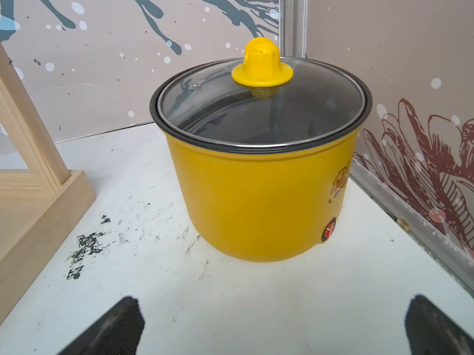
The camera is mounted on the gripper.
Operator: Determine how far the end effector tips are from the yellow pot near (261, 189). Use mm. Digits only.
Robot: 87
